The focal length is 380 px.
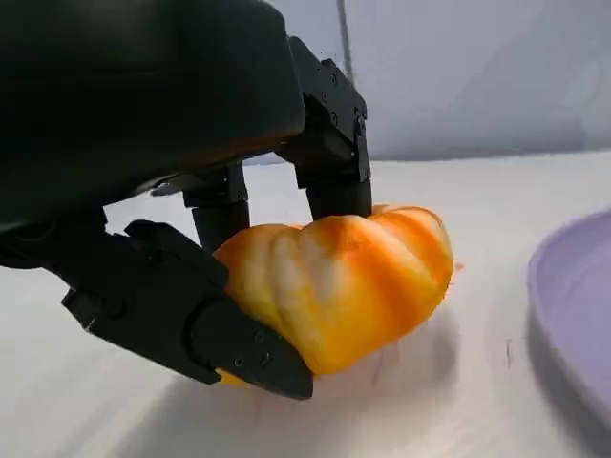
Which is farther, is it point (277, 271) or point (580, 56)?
point (580, 56)

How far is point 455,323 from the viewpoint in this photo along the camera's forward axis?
172 millimetres

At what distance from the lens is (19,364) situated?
202 millimetres

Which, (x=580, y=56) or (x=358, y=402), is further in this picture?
(x=580, y=56)

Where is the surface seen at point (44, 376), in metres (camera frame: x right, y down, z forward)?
(-0.135, 0.074, 0.188)

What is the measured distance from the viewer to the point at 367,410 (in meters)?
0.138

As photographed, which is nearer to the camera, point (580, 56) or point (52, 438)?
point (52, 438)

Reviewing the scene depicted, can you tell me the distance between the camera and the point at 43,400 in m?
0.172

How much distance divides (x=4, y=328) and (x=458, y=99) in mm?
446

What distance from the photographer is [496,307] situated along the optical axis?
0.178m

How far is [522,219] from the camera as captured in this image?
25.7cm

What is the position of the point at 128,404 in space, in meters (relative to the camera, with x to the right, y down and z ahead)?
(-0.079, 0.075, 0.161)

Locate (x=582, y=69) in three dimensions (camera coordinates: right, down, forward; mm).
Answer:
(261, -156, 356)

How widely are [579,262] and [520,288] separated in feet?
0.094

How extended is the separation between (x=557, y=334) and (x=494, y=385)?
0.038 meters

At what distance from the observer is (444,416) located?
5.12 inches

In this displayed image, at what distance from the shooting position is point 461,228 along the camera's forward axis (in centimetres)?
26.1

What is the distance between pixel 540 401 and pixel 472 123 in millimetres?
350

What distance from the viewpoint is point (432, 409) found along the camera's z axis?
0.134 metres

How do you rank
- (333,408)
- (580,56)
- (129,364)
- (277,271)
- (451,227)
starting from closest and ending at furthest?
1. (277,271)
2. (333,408)
3. (129,364)
4. (451,227)
5. (580,56)

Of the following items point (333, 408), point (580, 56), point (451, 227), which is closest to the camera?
point (333, 408)

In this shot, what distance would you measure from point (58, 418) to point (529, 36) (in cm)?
46.2

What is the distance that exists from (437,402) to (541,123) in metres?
0.365
